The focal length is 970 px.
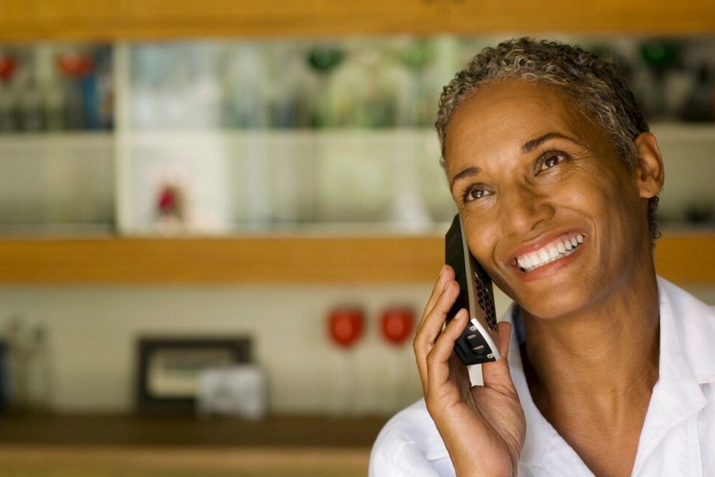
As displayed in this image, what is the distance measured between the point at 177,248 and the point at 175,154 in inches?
10.2

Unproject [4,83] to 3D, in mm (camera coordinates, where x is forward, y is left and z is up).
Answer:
(2739, 990, 435)

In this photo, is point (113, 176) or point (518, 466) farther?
point (113, 176)

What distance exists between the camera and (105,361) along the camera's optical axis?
118 inches

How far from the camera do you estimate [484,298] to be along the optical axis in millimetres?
1214

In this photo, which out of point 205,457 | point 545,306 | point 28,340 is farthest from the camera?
point 28,340

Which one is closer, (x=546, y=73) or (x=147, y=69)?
(x=546, y=73)

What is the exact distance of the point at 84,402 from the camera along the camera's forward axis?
9.88 feet

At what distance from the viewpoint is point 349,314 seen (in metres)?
2.79

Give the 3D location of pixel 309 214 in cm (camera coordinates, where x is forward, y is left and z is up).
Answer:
(263, 13, 7)

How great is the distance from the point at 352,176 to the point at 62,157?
82cm

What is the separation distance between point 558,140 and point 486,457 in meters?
0.39

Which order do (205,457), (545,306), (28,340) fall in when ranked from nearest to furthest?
(545,306) → (205,457) → (28,340)

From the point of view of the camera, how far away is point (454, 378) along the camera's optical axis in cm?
116

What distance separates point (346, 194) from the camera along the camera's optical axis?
2639 millimetres

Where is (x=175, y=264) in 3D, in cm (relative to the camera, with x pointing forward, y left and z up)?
(262, 49, -7)

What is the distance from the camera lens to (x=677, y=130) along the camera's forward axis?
2568 mm

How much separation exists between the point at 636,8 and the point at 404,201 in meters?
0.77

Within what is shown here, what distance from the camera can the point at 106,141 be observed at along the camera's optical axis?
268cm

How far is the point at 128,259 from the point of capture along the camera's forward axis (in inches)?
104

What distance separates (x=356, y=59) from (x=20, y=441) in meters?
1.36

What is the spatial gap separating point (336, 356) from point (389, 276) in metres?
0.48

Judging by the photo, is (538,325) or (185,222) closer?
(538,325)
